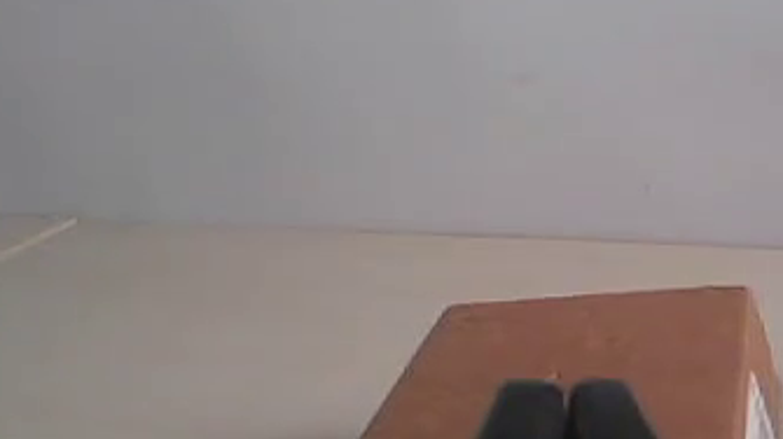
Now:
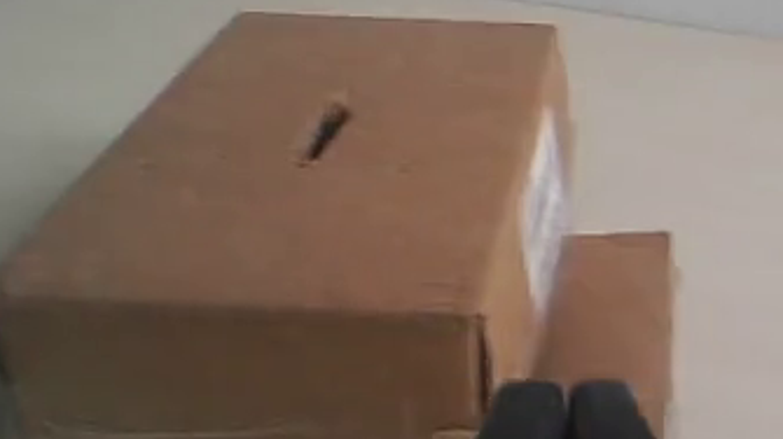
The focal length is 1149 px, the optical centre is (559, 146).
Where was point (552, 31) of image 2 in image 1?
[745, 292]
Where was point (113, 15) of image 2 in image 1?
[342, 308]
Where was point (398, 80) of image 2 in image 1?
[607, 359]
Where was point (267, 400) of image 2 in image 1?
out of view
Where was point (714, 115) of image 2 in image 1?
out of view
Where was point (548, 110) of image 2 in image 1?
[753, 375]
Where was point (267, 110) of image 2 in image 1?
[489, 403]
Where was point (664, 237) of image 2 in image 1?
out of view
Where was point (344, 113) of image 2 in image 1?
hidden
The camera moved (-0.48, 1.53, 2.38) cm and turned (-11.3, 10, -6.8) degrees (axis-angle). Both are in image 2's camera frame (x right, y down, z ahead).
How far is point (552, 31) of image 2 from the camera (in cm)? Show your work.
In image 1: (745, 292)
Lens distortion: small
Without the rotation = (745, 292) rotated by (11.3, -10, 6.8) degrees = (537, 73)
Shift in y = 73 - 31 = 42 px
Pixels from centre = 73 - 146 = -73 px
Depth = (focal length × move down - pixels from centre × move ahead) / shift = (1149 × 1.53 - (-73) × 2.38) / 42 = (1757.97 - (-173.74)) / 42 = 1931.71 / 42 = 46.0 cm
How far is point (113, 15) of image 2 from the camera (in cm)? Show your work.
In image 1: (342, 308)
Lens distortion: small
Without the rotation = (342, 308) rotated by (11.3, -10, 6.8) degrees = (122, 42)
Shift in y = 42 - 15 = 27 px
Pixels from centre = 42 - 146 = -104 px
Depth = (focal length × move down - pixels from centre × move ahead) / shift = (1149 × 1.53 - (-104) × 2.38) / 27 = (1757.97 - (-247.52)) / 27 = 2005.49 / 27 = 74.3 cm
